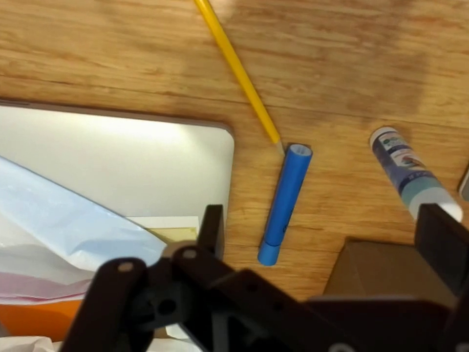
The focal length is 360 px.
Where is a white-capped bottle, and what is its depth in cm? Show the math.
Position in the image: (411, 171)
Endpoints: (398, 193), (426, 169)
Apparent size = √((426 − 398)² + (193 − 169)²) = 37 px
Physical size ≈ 2.1 cm
Depth = focal length × physical size / apparent size = 360 × 2.1 / 37 = 20.4 cm
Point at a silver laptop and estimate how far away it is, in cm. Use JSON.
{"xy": [133, 147], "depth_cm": 25.4}
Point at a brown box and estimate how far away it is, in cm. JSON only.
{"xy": [386, 268], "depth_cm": 29.8}
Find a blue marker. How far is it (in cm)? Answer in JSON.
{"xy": [286, 203], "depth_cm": 28.2}
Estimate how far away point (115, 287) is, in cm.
9.8
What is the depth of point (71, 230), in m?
0.253
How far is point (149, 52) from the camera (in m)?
0.231
